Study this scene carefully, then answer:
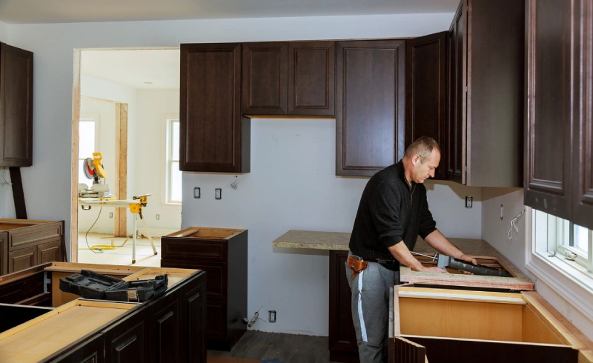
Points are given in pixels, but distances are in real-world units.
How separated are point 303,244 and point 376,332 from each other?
38.6 inches

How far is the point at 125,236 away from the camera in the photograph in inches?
341

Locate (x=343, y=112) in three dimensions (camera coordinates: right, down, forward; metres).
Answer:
(0.36, -0.53, 3.75)

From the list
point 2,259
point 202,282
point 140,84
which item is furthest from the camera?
point 140,84

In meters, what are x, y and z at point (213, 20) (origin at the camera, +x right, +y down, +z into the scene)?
(-0.72, -1.41, 4.23)

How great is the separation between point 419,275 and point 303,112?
6.02 feet

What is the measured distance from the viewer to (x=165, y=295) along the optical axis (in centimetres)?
230

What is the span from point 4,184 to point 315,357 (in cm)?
332

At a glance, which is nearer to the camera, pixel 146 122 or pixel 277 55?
pixel 277 55

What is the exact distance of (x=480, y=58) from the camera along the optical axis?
2.37m

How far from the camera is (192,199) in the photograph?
4375mm

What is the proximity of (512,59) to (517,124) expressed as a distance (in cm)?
31

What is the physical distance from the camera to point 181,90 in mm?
4012

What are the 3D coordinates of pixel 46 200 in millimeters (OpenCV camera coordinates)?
(-2348, 177, 4559)

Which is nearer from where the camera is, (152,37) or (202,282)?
(202,282)

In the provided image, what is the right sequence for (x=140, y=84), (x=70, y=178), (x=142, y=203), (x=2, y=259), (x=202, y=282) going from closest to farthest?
1. (x=202, y=282)
2. (x=2, y=259)
3. (x=70, y=178)
4. (x=142, y=203)
5. (x=140, y=84)

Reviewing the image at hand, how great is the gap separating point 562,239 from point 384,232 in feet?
2.69

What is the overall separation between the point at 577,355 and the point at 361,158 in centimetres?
235

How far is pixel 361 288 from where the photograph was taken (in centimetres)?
272

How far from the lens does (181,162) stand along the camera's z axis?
13.2 ft

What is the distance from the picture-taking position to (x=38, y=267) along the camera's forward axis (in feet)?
8.86

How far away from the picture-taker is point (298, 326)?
13.8ft
